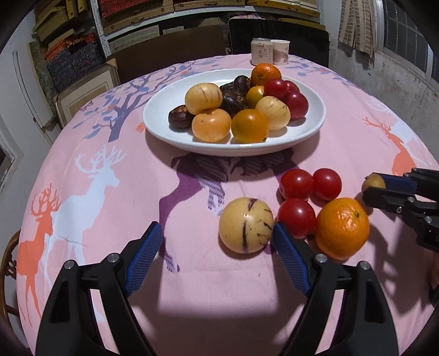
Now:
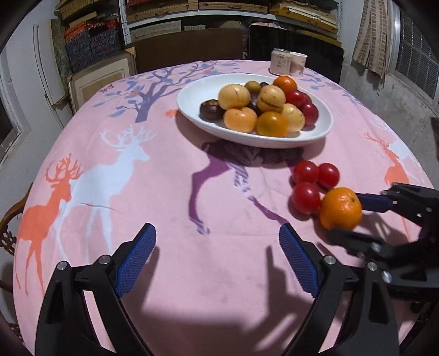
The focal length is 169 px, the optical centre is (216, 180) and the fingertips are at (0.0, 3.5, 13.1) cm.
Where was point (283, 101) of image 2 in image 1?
[261, 94]
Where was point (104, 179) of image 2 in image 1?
[77, 212]
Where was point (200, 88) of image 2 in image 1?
[169, 94]
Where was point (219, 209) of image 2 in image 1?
[190, 240]
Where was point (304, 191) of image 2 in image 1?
[294, 210]
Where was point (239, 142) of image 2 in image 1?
[211, 154]
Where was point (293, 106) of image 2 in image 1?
[274, 98]
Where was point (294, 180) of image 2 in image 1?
[282, 194]
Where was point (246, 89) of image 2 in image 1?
[216, 87]
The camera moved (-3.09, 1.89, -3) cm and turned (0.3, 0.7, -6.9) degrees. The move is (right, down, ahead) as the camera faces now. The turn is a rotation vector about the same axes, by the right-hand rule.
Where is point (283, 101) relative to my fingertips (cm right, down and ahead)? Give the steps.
Match in image 1: (261, 94)
Lens distortion: too large to triangulate
Estimated depth ≈ 18.8 cm
Right of the camera ≈ 8.6 cm
Down from the camera ≈ -10.2 cm
Offset = (right, down, depth) - fingertips = (8.6, -10.2, 18.8) - (0.0, 3.5, 13.1) = (8.6, -13.7, 5.7) cm
Would closing now pinch that exact spot? no
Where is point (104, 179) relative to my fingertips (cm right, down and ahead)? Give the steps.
Match in image 1: (77, 212)
Lens distortion: too large to triangulate
Estimated depth ≈ 17.3 cm
Right of the camera ≈ -13.7 cm
Down from the camera ≈ -0.1 cm
Offset = (right, down, depth) - fingertips = (-13.7, -0.1, 17.3) - (0.0, 3.5, 13.1) = (-13.7, -3.6, 4.2) cm
Would closing now pinch that exact spot? no
